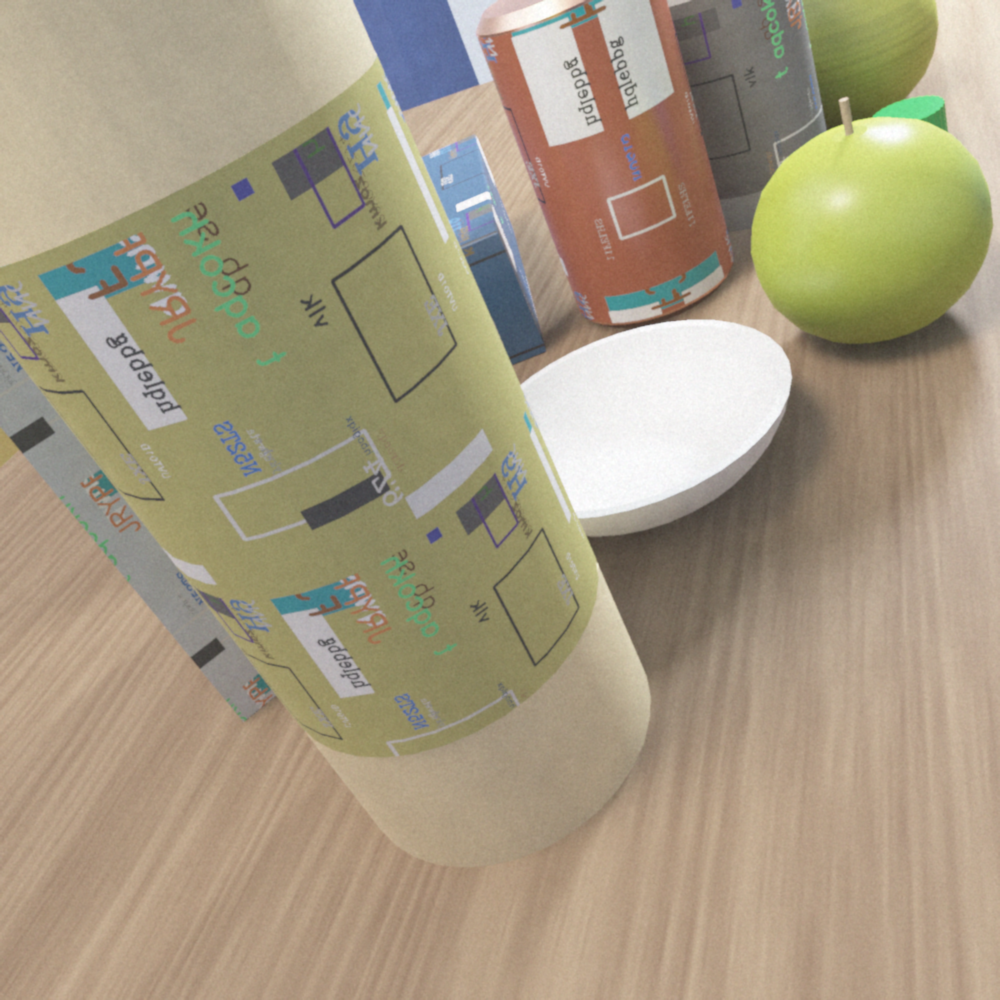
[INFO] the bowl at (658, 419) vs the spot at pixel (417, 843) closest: The spot at pixel (417, 843).
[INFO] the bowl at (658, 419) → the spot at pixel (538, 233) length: 22.3 centimetres.
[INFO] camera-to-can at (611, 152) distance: 32.8 centimetres.
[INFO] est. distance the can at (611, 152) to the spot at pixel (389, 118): 20.1 centimetres.
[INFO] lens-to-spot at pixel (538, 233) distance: 49.7 centimetres.
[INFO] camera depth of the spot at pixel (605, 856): 19.6 centimetres.
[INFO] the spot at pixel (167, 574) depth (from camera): 24.8 centimetres.
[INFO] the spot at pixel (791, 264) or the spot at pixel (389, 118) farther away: The spot at pixel (791, 264).
